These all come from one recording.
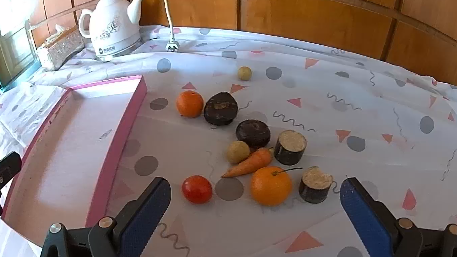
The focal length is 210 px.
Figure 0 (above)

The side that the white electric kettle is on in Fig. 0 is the left.
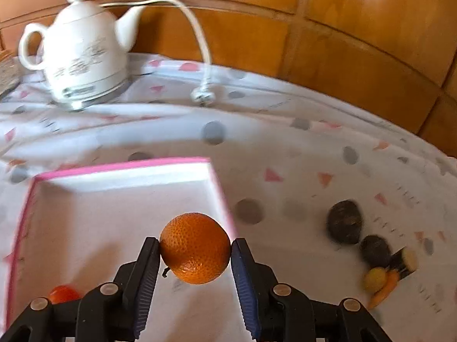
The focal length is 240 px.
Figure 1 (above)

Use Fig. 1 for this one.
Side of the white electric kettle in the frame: left.
